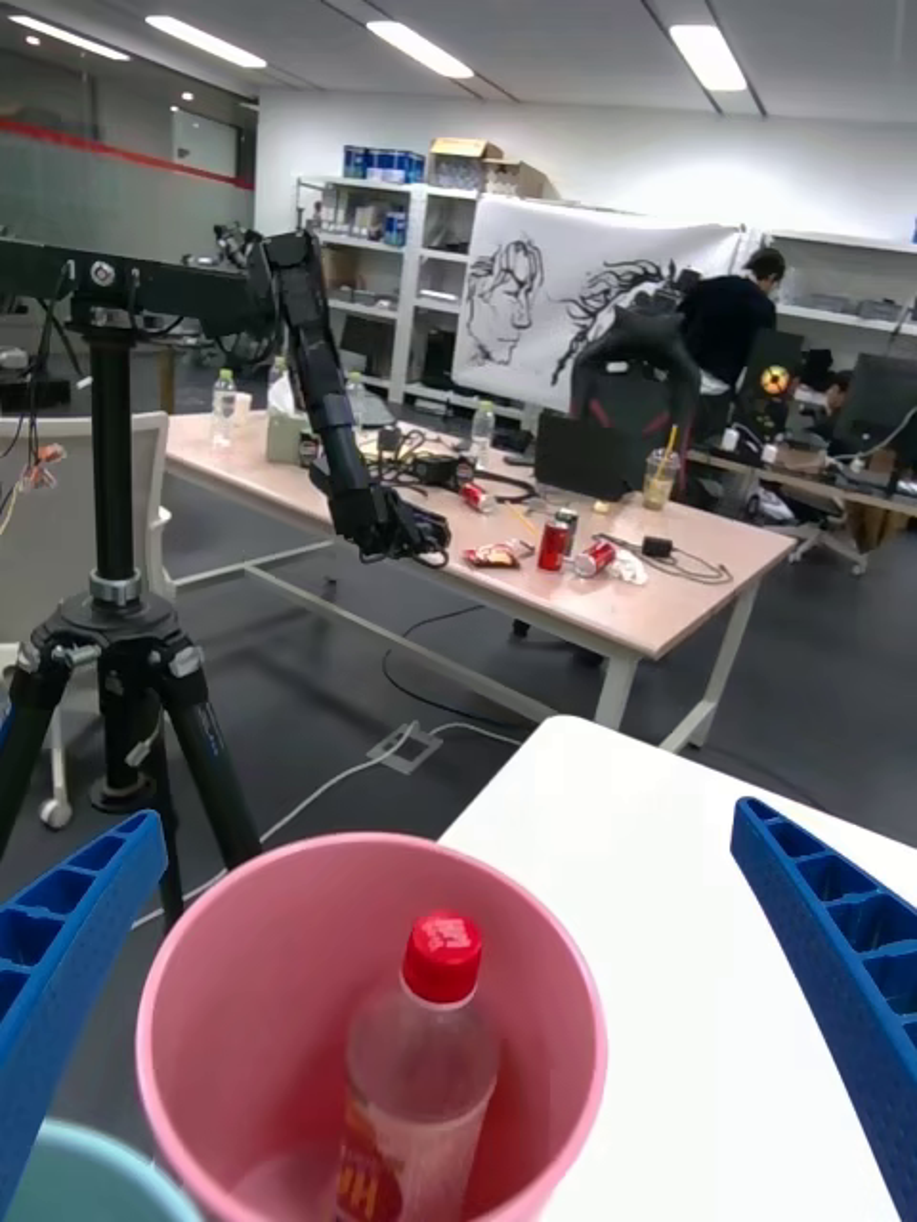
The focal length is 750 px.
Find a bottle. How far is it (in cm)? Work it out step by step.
Location: (405, 1098)
Opposite edges: (347, 1063), (496, 1074)
Span in the image = √((496 - 347)² + (1074 - 1063)²) = 149 px
Physical span ≈ 6.0 cm
Depth = focal length × physical span / span in the image = 750 × 6.0 / 149 = 30.2 cm
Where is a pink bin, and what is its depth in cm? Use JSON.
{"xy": [201, 993], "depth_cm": 28.8}
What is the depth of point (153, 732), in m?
0.76
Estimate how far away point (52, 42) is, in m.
5.66
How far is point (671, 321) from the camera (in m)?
2.85
